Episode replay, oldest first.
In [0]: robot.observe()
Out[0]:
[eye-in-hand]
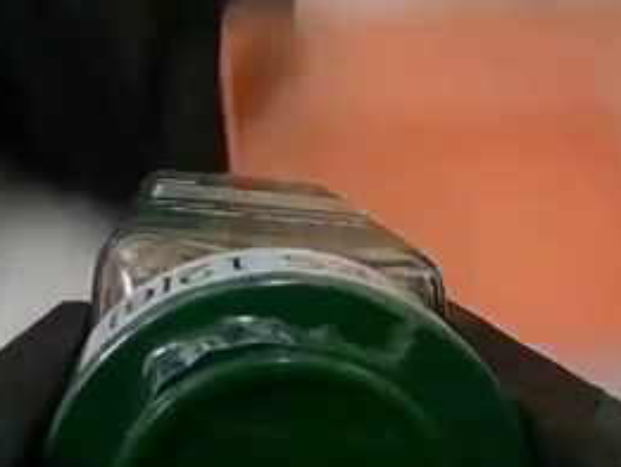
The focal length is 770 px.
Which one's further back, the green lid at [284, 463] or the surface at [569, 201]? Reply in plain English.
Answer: From the camera's viewpoint, the farther of the green lid at [284, 463] and the surface at [569, 201] is the surface at [569, 201].
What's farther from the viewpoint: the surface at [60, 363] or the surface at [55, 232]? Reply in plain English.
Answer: Of the surface at [60, 363] and the surface at [55, 232], the camera is farther from the surface at [55, 232].
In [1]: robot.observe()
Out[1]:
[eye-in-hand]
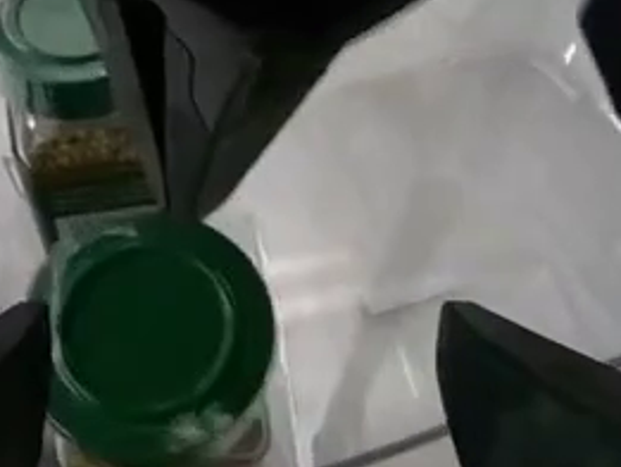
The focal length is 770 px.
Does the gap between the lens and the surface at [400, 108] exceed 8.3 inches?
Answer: Yes.
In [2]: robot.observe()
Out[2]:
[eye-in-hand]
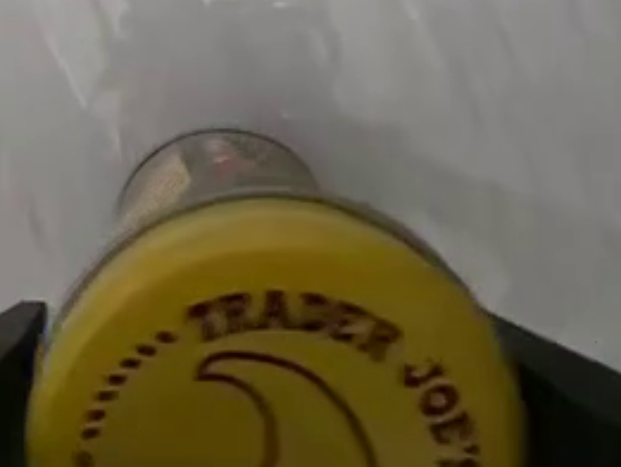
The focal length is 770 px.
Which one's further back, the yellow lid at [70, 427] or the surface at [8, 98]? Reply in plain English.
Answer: When the yellow lid at [70, 427] and the surface at [8, 98] are compared by camera distance, the farther is the surface at [8, 98].
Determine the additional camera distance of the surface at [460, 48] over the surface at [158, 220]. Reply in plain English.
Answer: Behind the surface at [158, 220], at a greater camera distance, sits the surface at [460, 48], by 4.2 inches.
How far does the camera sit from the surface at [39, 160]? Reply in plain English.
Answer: The surface at [39, 160] lies at roughly 6.6 inches from the camera.
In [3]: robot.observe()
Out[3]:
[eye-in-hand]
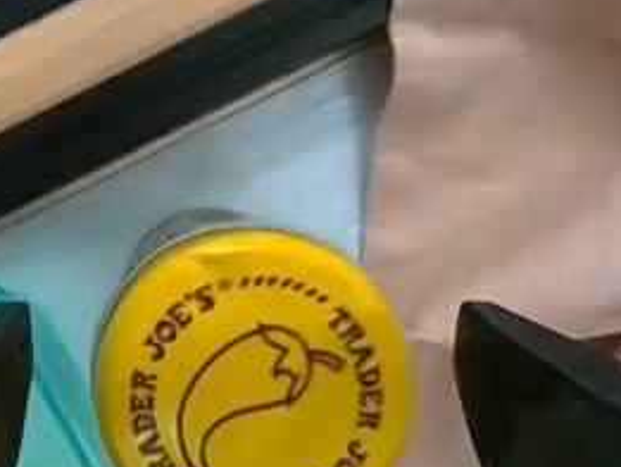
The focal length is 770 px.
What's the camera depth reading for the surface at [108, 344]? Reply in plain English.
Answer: Seen from the camera, the surface at [108, 344] lies at a depth of 4.2 inches.
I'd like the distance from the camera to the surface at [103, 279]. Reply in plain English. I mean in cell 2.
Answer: In camera coordinates, the surface at [103, 279] has a depth of 2.7 inches.
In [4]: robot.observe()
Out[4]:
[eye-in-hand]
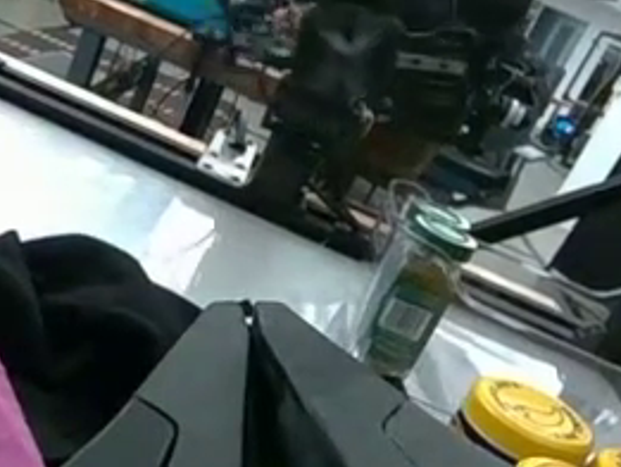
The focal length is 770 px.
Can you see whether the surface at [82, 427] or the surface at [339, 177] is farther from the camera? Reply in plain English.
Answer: Measured from the camera, the farther of the surface at [82, 427] and the surface at [339, 177] is the surface at [339, 177].
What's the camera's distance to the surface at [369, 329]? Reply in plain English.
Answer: The surface at [369, 329] sits 21.9 inches from the camera.
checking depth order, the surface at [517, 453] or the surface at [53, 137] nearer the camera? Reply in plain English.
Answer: Of the surface at [517, 453] and the surface at [53, 137], the shallower in depth is the surface at [517, 453].
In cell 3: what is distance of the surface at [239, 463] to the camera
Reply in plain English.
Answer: The surface at [239, 463] appears at a camera distance of 4.4 inches.
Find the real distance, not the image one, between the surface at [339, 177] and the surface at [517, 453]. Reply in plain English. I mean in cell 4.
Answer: Between the surface at [339, 177] and the surface at [517, 453], the distance is 20.4 inches.
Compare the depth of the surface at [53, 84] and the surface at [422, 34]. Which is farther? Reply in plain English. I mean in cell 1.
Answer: Measured from the camera, the farther of the surface at [53, 84] and the surface at [422, 34] is the surface at [422, 34].
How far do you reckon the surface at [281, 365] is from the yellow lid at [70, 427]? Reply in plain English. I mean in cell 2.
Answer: The actual distance between the surface at [281, 365] and the yellow lid at [70, 427] is close to 0.8 inches.
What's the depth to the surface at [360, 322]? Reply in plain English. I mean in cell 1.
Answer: The estimated depth of the surface at [360, 322] from the camera is 10.2 inches.
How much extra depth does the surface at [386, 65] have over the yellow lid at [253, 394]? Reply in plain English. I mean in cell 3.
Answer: Depth-wise, the surface at [386, 65] exceeds the yellow lid at [253, 394] by 4.5 inches.
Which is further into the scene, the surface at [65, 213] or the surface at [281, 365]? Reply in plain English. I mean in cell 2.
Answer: From the camera's viewpoint, the farther of the surface at [65, 213] and the surface at [281, 365] is the surface at [65, 213].
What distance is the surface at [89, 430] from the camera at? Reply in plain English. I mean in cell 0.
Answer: The camera's distance to the surface at [89, 430] comes out to 2.6 inches.
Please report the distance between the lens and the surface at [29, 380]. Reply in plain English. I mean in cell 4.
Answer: The surface at [29, 380] lies at roughly 12.5 inches from the camera.
